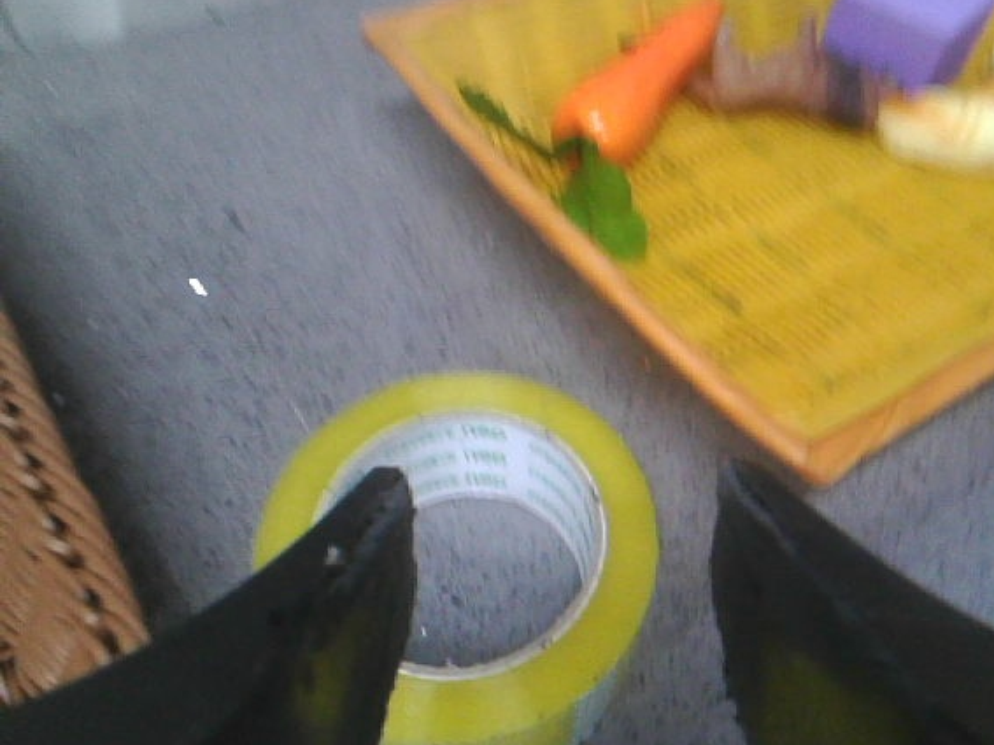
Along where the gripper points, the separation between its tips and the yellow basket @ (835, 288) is 257 mm.
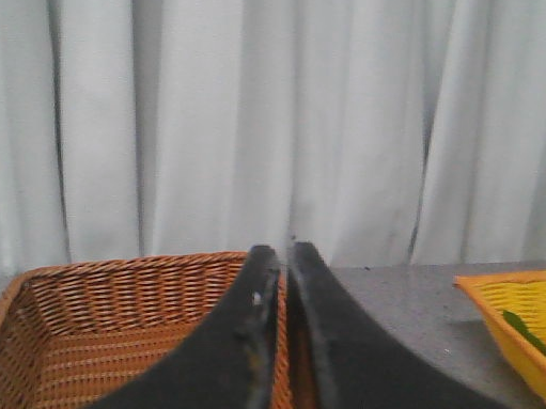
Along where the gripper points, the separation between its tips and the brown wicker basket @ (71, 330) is 311 mm.
